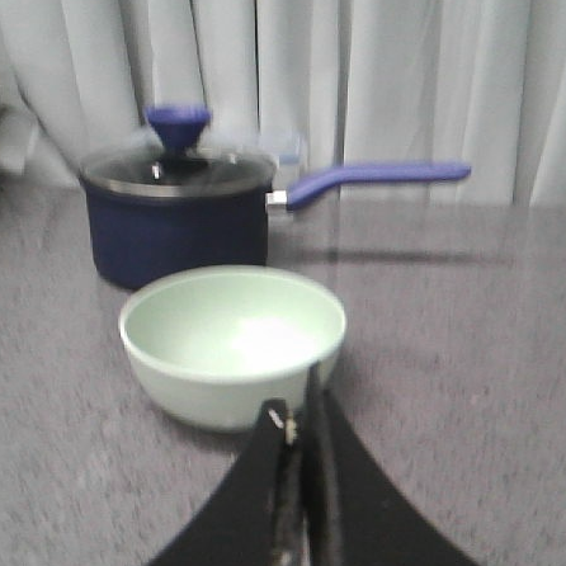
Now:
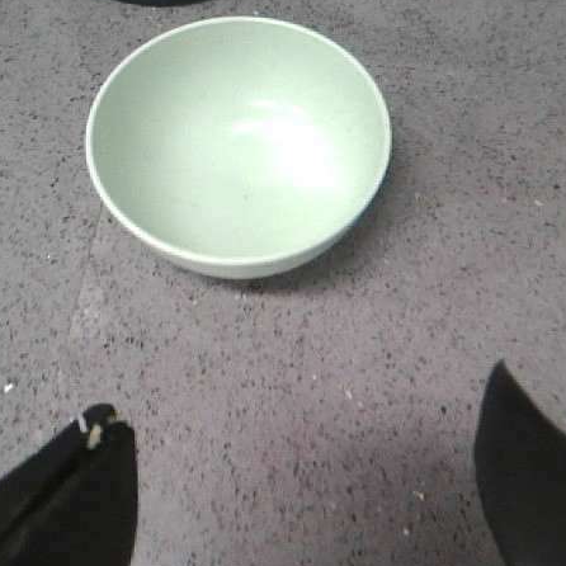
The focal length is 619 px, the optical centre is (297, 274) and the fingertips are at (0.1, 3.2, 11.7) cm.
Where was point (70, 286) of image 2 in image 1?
[82, 454]
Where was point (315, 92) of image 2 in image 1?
[289, 317]
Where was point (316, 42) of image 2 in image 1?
[289, 285]
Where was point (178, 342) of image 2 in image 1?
[172, 491]
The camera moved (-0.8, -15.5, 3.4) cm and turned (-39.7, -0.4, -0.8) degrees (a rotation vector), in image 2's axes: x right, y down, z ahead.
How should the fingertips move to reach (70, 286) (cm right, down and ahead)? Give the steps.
Same point in image 1: (82, 454)
Lens distortion: small
Corrected for the turn = (82, 454) rotated by (39.7, 0.4, 0.8) degrees = (77, 2)
Disparity in y = 2 - 286 = -284 px
Pixels from centre = 2 - 274 = -272 px
Depth = (focal length * move down - pixels from centre * move ahead) / disparity = (619 * (-15.5) - (-272) * 3.4) / (-284) = (-9594.5 - (-924.8)) / (-284) = -8669.7 / (-284) = 30.5 cm
Right of the camera = (x - centre x) * depth / focal length = (70 - 297) * 30.5 / 619 = -11.2 cm
Down from the camera = (y - centre y) * depth / focal length = (286 - 274) * 30.5 / 619 = 0.6 cm
From the fingertips = (right, down, depth) - fingertips = (-11.2, 0.6, 30.5) - (0.1, 3.2, 11.7) = (-11.3, -2.6, 18.8) cm
Between the fingers? no
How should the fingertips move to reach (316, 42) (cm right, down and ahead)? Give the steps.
Same point in image 1: (289, 285)
Lens distortion: small
Corrected for the turn = (289, 285) rotated by (39.7, 0.4, 0.8) degrees = (295, -222)
Disparity in y = -222 - 42 = -264 px
Pixels from centre = -222 - 274 = -496 px
Depth = (focal length * move down - pixels from centre * move ahead) / disparity = (619 * (-15.5) - (-496) * 3.4) / (-264) = (-9594.5 - (-1686.4)) / (-264) = -7908.1 / (-264) = 30.0 cm
Right of the camera = (x - centre x) * depth / focal length = (316 - 297) * 30.0 / 619 = 0.9 cm
Down from the camera = (y - centre y) * depth / focal length = (42 - 274) * 30.0 / 619 = -11.2 cm
From the fingertips = (right, down, depth) - fingertips = (0.9, -11.2, 30.0) - (0.1, 3.2, 11.7) = (0.8, -14.4, 18.3) cm
Between the fingers? no
